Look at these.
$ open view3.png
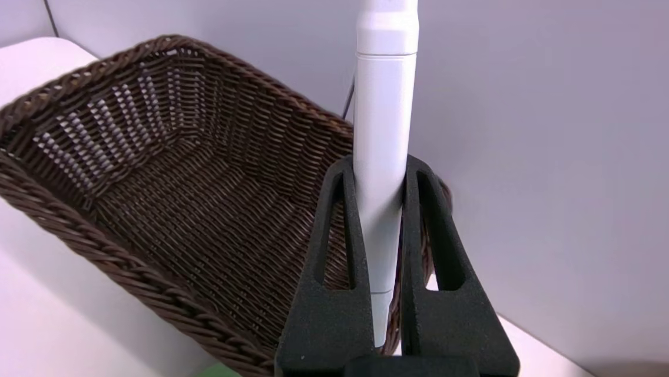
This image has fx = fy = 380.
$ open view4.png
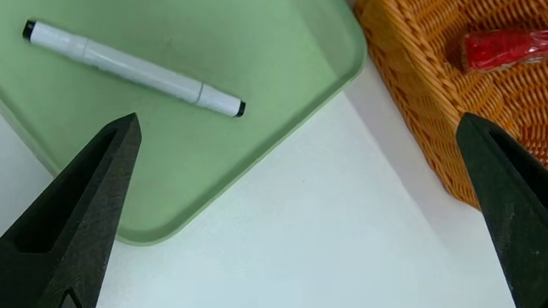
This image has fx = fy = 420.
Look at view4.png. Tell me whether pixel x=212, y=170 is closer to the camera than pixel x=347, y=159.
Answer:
Yes.
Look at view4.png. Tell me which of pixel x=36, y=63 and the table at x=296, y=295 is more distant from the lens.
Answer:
The more distant is the table at x=296, y=295.
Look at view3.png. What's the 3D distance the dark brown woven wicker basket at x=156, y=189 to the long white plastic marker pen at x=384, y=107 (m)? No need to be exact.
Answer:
Approximately 0.30 meters.
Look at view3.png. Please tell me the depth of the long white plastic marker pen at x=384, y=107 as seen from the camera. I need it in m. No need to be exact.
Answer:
0.10 meters or so.
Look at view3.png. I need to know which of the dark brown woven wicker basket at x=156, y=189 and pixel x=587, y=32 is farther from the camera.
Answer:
Farther: the dark brown woven wicker basket at x=156, y=189
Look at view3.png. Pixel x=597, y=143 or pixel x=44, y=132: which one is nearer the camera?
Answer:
It's pixel x=597, y=143.
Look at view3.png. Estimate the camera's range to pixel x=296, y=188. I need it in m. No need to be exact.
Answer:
Maybe 0.37 meters.
